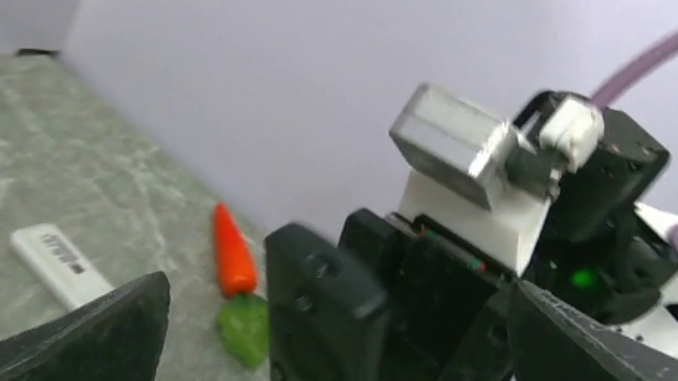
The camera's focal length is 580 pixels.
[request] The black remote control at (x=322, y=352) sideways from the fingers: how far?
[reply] Estimate: 5mm left.
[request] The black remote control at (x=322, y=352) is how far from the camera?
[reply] Somewhere near 161mm.
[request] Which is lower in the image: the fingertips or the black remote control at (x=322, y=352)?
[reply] The black remote control at (x=322, y=352) is lower in the image.
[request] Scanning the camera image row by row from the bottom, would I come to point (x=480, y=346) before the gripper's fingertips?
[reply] Yes.
